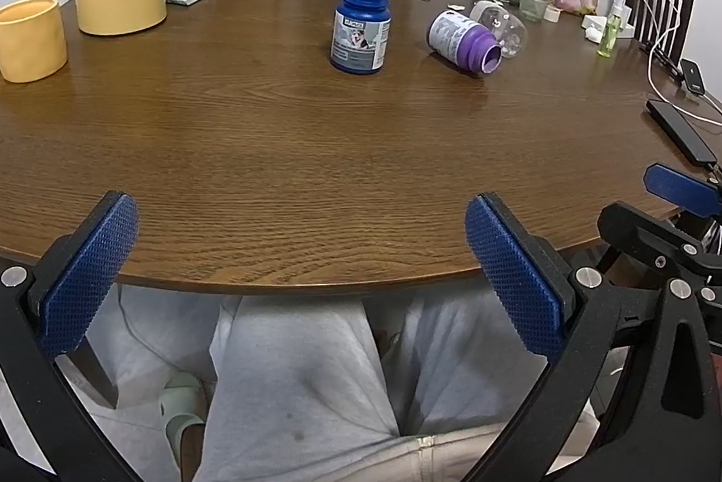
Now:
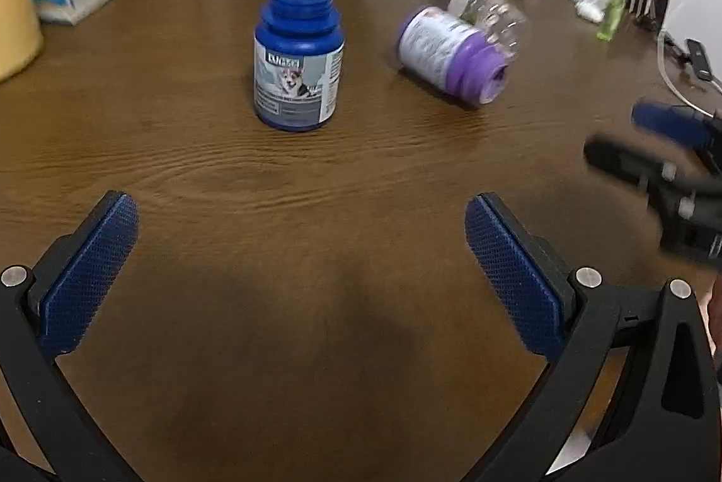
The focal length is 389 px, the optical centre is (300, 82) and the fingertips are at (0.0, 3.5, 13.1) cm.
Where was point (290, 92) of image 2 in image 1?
[356, 44]
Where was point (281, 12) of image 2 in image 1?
out of view
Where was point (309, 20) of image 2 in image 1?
[370, 0]
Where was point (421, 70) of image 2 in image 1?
[442, 49]
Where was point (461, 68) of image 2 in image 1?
[468, 46]
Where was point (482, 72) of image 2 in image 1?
[481, 49]
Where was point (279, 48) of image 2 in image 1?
[351, 15]
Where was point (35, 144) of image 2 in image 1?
[154, 74]
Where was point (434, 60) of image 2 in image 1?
[450, 41]
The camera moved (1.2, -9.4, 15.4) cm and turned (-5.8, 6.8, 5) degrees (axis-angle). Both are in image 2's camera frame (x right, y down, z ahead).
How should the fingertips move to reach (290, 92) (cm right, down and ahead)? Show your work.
In image 1: (356, 44)
Lens distortion: small
With the camera's turn undone = (356, 44) rotated by (5.8, -6.8, -5) degrees = (305, 1)
Parallax in y = 1 - 92 = -91 px
Pixels from centre = 1 - 82 = -81 px
Depth = (focal length * move down - pixels from centre * move ahead) / parallax = (389 * (-9.4) - (-81) * 15.4) / (-91) = (-3656.6 - (-1247.4)) / (-91) = -2409.2 / (-91) = 26.5 cm
Right of the camera = (x - centre x) * depth / focal length = (290 - 300) * 26.5 / 389 = -0.7 cm
Down from the camera = (y - centre y) * depth / focal length = (92 - 82) * 26.5 / 389 = 0.7 cm
Offset = (right, down, depth) - fingertips = (-0.7, 0.7, 26.5) - (0.0, 3.5, 13.1) = (-0.7, -2.8, 13.4) cm
Between the fingers? no
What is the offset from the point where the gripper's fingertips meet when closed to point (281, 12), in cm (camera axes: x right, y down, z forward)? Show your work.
In image 1: out of view, so can't triangulate
Estimated depth: about 25.0 cm
Right of the camera = (x - centre x) * depth / focal length = (281 - 300) * 25.0 / 389 = -1.2 cm
Down from the camera = (y - centre y) * depth / focal length = (12 - 82) * 25.0 / 389 = -4.5 cm
Offset = (right, down, depth) - fingertips = (-1.2, -4.5, 25.0) - (0.0, 3.5, 13.1) = (-1.2, -8.0, 11.9) cm
Between the fingers? no
